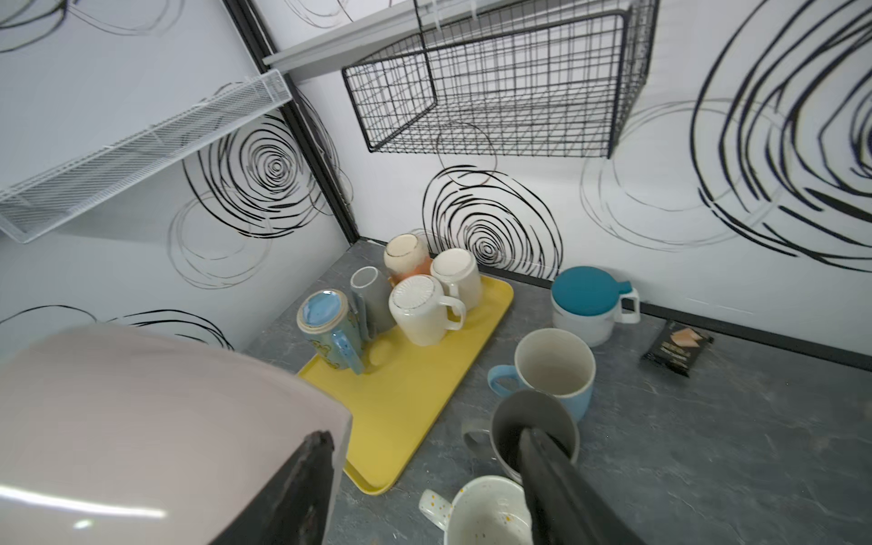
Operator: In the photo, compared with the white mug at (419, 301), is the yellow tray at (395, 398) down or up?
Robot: down
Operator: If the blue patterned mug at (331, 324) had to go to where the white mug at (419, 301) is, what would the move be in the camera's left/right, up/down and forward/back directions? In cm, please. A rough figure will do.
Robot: 13 to the right, 3 up and 1 forward
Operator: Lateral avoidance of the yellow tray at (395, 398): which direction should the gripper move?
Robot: right
